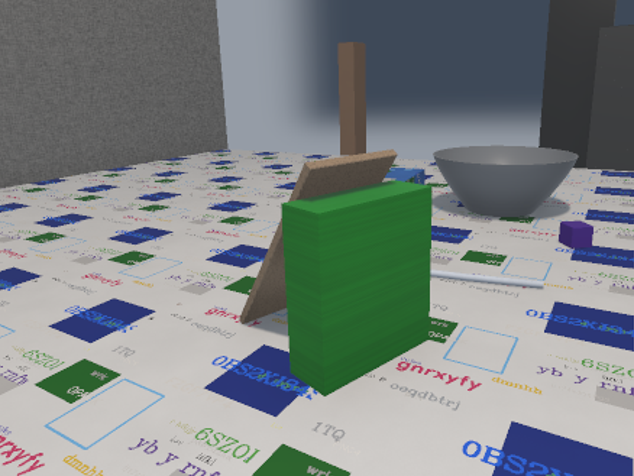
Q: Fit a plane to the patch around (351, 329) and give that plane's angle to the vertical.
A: 0 deg.
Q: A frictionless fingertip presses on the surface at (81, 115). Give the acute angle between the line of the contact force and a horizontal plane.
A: 0 deg.
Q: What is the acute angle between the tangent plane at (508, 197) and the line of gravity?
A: 35 deg.
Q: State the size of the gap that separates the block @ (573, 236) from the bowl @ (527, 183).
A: 2.7 in.
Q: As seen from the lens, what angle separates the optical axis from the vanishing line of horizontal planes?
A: 17 deg.
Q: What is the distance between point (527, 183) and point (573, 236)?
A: 3.6 in.
